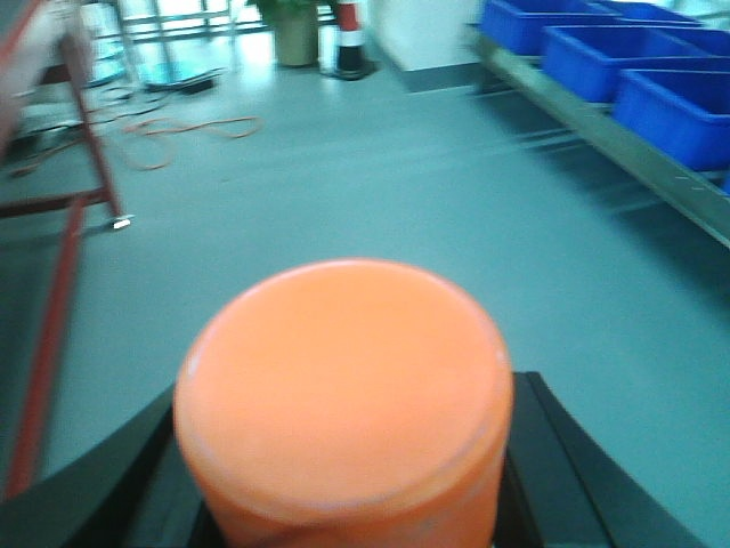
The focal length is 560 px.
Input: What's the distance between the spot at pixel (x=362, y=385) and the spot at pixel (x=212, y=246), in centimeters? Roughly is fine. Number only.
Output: 178
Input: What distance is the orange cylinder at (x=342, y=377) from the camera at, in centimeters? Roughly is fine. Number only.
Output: 10
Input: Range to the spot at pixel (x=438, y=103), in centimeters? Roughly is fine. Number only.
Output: 266
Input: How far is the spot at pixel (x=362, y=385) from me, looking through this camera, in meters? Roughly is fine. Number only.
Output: 0.09
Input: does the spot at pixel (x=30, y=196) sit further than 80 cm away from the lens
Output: Yep.
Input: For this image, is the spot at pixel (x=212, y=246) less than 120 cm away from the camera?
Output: Nope.
